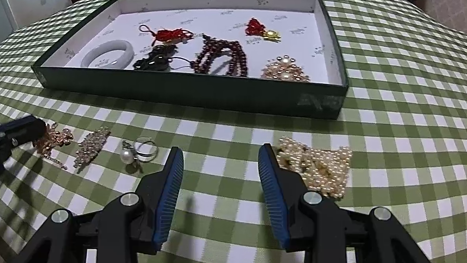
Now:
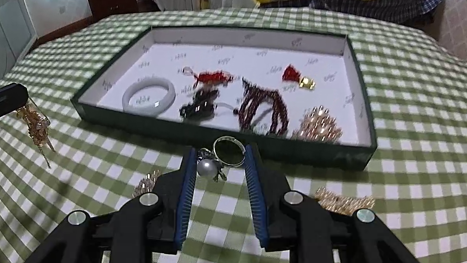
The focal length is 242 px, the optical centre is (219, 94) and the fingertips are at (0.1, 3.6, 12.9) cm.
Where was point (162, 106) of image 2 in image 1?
[118, 65]
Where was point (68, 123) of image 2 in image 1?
[31, 93]
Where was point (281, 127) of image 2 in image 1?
[239, 74]
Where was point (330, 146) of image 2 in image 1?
[291, 85]
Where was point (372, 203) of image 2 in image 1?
[350, 156]
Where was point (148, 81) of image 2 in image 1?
[109, 46]
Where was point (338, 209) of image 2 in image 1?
[307, 163]
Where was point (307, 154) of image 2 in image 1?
[267, 100]
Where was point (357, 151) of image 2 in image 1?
[324, 93]
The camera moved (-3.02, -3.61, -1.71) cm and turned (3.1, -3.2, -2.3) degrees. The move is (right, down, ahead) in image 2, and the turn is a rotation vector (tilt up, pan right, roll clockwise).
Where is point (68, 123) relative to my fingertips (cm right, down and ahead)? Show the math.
In image 1: (31, 93)
Lens distortion: too large to triangulate
Depth by eye ≈ 27.8 cm
Right of the camera ≈ -20.3 cm
Down from the camera ≈ 3.9 cm
Offset = (right, down, depth) − fingertips = (-20.3, 3.9, 27.8) − (0.1, 3.6, 12.9) = (-20.4, 0.3, 14.9) cm
Would the fingertips close on that exact spot? no
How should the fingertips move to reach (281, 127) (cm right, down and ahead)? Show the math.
In image 1: (239, 74)
Lens distortion: small
Corrected for the turn = (239, 74) rotated by (-3.1, 3.2, 2.3) degrees = (253, 88)
Shift in y = 88 − 127 = -39 px
Pixels from centre = 88 − 94 = -6 px
Depth = (focal length × move down − pixels from centre × move ahead) / shift = (242 × (-3.61) − (-6) × (-1.71)) / (-39) = (-873.62 − 10.26) / (-39) = -883.88 / (-39) = 22.7 cm
Right of the camera ≈ 6.0 cm
Down from the camera ≈ 3.2 cm
Offset = (right, down, depth) − fingertips = (6.0, 3.2, 22.7) − (0.1, 3.6, 12.9) = (5.9, -0.4, 9.8) cm
Would the fingertips close on that exact spot? no
